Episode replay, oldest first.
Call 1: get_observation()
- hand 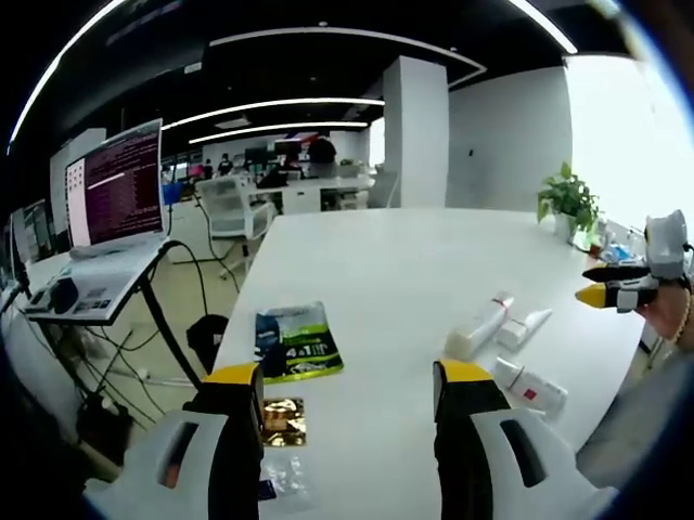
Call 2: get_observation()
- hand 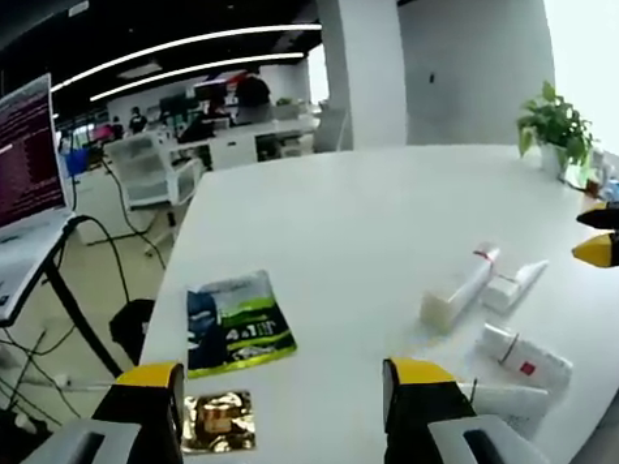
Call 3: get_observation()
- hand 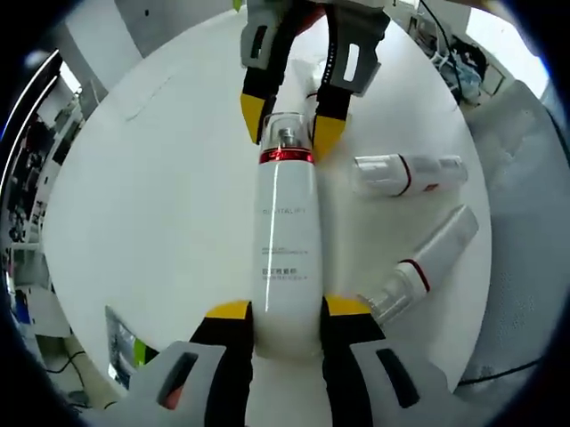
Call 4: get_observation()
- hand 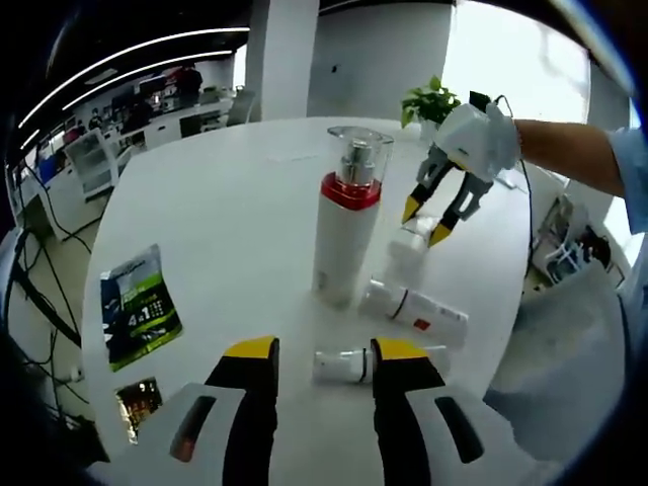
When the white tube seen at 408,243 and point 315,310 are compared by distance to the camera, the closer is point 315,310.
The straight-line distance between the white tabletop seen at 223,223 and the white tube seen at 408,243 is 0.28m.
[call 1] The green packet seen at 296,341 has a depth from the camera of 0.31m.
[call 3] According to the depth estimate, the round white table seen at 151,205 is 0.16m from the camera.
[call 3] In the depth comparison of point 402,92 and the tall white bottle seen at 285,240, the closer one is the tall white bottle seen at 285,240.
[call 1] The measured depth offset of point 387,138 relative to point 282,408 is 2.79m.
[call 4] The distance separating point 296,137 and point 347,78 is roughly 2.73m.
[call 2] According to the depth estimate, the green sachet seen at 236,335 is 0.28m from the camera.
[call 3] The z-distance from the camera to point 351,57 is 0.08m.
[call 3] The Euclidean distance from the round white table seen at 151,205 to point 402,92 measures 0.34m.
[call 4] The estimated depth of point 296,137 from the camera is 0.70m.
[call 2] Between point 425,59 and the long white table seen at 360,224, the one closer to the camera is the long white table seen at 360,224.
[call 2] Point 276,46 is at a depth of 4.06m.
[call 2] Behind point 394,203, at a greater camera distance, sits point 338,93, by 2.29m.
